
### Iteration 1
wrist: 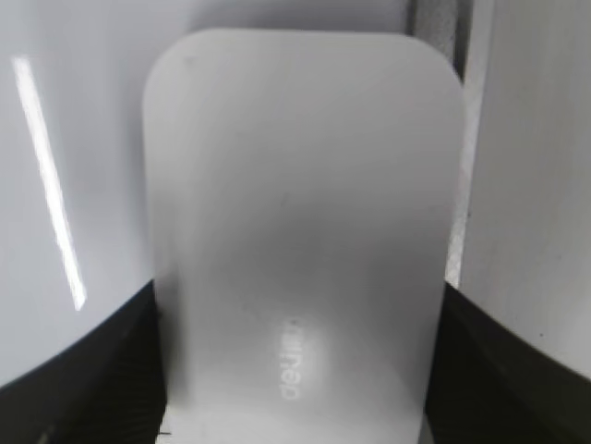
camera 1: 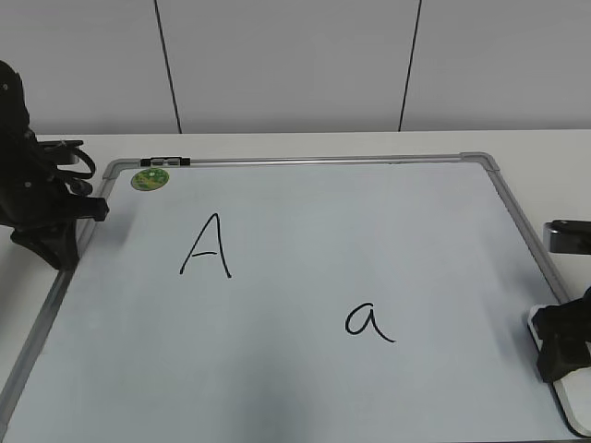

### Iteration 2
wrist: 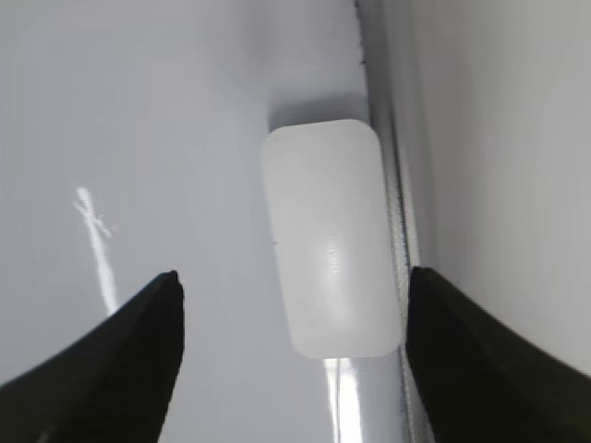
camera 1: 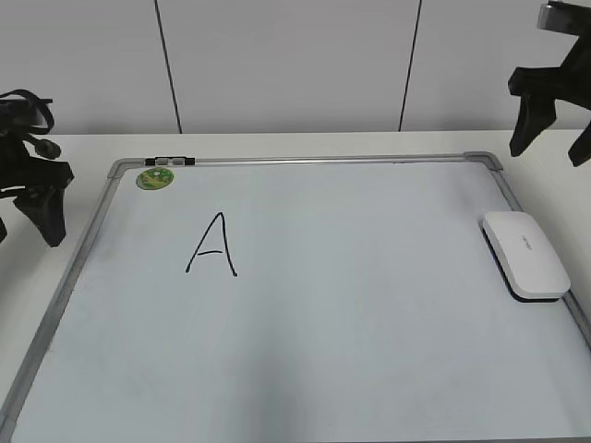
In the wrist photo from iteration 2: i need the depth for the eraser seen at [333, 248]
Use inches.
9.9 inches or so.
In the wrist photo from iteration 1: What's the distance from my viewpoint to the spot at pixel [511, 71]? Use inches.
Close to 4.4 inches.
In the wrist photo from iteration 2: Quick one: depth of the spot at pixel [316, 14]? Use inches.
9.4 inches.
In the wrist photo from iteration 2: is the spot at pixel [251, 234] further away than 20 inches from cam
no
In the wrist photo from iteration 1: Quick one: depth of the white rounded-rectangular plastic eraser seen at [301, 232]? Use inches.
Close to 3.5 inches.
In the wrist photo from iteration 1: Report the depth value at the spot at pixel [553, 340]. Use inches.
5.5 inches from the camera.
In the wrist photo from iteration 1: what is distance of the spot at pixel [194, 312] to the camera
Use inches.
The spot at pixel [194, 312] sits about 3.8 inches away.
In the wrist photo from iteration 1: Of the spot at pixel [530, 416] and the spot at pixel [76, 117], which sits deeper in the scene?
The spot at pixel [76, 117].
